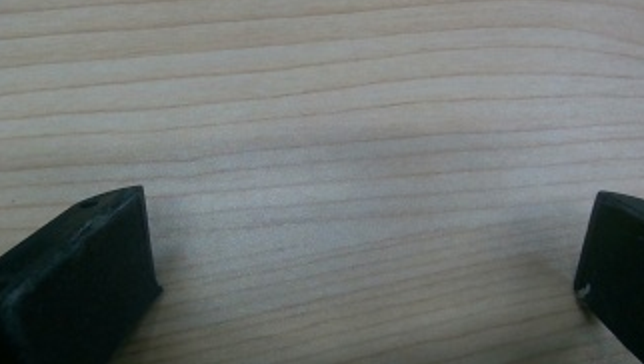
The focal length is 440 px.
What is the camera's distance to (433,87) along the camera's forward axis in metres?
0.12

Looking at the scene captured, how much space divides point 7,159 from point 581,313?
140mm

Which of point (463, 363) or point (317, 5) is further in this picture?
point (317, 5)

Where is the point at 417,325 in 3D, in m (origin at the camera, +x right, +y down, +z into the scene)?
(0.020, 0.030, 0.091)

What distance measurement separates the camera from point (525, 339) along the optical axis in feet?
0.29

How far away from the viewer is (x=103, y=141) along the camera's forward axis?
11.1 cm

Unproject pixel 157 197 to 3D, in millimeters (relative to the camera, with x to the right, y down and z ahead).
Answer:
(-40, 4, 104)

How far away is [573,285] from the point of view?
0.10 m

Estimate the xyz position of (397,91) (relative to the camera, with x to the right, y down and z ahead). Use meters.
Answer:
(0.020, -0.025, 0.118)

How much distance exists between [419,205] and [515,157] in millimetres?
29

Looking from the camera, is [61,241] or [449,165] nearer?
[61,241]

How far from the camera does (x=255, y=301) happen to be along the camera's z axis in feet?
0.31

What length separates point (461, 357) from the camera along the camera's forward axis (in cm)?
8.9

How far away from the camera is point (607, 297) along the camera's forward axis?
0.08m

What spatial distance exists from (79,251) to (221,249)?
0.04 m

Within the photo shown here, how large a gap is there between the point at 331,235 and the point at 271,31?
6.5 centimetres

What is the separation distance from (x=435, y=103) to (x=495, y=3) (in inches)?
1.72

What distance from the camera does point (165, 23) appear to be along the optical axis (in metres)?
0.13

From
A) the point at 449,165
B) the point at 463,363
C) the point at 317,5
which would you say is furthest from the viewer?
the point at 317,5

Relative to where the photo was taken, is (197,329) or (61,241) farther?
(197,329)

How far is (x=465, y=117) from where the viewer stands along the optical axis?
0.11 m

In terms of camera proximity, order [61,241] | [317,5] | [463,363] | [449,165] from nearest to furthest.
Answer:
[61,241] → [463,363] → [449,165] → [317,5]

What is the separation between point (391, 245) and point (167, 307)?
0.05 meters
